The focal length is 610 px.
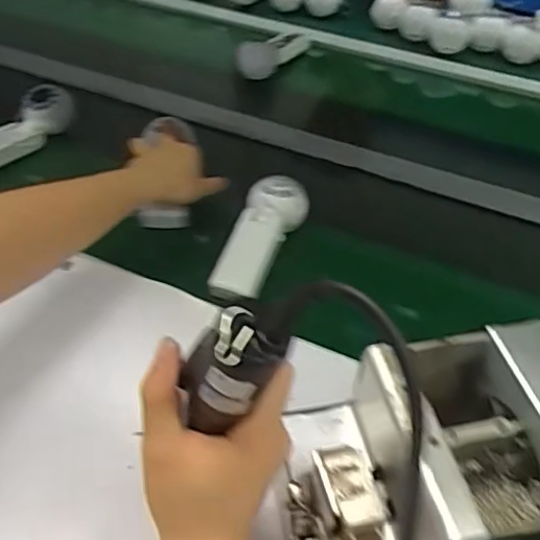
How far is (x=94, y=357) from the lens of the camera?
54.6 centimetres

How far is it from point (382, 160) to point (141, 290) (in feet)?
1.314

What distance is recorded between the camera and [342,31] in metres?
1.215

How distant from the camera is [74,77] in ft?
3.287

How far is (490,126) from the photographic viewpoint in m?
1.161

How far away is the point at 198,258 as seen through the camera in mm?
687

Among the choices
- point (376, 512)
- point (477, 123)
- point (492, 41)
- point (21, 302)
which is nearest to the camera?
point (376, 512)

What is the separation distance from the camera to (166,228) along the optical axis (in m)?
0.709

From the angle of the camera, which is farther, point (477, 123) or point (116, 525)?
point (477, 123)

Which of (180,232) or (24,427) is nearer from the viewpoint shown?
(24,427)

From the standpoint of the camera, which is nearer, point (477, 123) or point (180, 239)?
point (180, 239)

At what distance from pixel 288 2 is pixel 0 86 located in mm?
631

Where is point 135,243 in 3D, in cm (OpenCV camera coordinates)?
(-15.8, -3.1, 70.5)

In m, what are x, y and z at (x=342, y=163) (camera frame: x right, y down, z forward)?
(0.100, -0.149, 0.846)

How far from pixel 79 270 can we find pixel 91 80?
48.8 centimetres

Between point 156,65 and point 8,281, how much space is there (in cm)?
89.7

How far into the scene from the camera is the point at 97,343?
0.561 metres

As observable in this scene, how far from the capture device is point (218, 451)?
1.075ft

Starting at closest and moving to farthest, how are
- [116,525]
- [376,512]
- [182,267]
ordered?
1. [376,512]
2. [116,525]
3. [182,267]

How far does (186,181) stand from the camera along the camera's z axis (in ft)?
2.213

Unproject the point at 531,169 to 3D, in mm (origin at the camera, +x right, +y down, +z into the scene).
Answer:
(436, -168, 1024)

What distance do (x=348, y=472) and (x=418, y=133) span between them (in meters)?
0.830

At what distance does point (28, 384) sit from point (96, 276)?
0.149m
